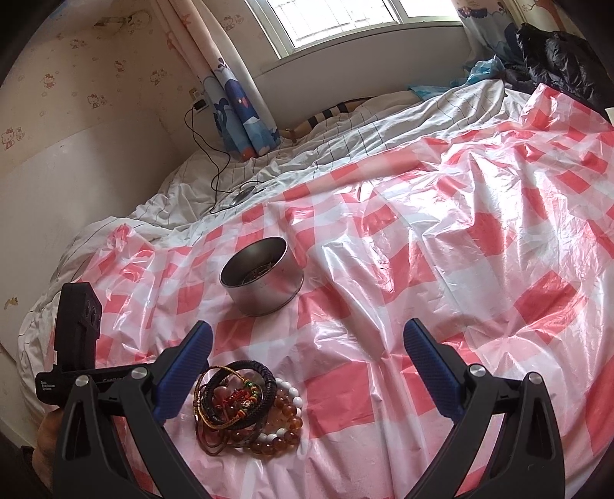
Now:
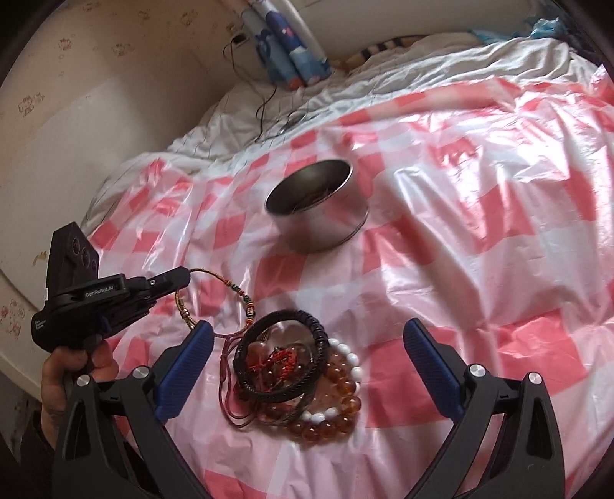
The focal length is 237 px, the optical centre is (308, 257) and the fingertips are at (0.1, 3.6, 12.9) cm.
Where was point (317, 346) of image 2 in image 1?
[266, 385]
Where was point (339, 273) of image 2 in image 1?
[280, 330]
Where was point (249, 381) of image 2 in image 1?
[217, 415]
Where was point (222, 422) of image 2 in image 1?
[198, 450]
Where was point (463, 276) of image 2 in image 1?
[370, 322]
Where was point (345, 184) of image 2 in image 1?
[282, 259]
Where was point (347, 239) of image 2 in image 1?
[286, 303]
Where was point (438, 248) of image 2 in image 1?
[352, 304]
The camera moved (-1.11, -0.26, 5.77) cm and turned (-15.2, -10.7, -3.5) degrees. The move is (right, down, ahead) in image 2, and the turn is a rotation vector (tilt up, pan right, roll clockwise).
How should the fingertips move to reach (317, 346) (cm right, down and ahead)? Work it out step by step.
Same point in image 1: (266, 385)
Lens distortion: too large to triangulate
Depth ≈ 14.4 cm
Right of the camera ≈ 0.6 cm
Down from the camera ≈ 5.7 cm
From the fingertips = (right, down, depth) − fingertips = (0.6, 5.7, 14.4) − (0.1, 3.6, 12.9) = (0.5, 2.1, 1.5) cm
Between the fingers? no
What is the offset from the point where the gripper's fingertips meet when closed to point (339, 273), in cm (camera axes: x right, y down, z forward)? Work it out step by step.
Same point in image 1: (280, 330)
Lens distortion: too large to triangulate
Depth ≈ 19.4 cm
Right of the camera = (x − centre x) × depth ÷ focal length = (339 − 308) × 19.4 ÷ 237 = 2.5 cm
Down from the camera = (y − centre y) × depth ÷ focal length = (273 − 257) × 19.4 ÷ 237 = 1.3 cm
From the fingertips = (right, down, depth) − fingertips = (2.5, 1.3, 19.4) − (0.1, 3.6, 12.9) = (2.4, -2.3, 6.5) cm
Between the fingers? no
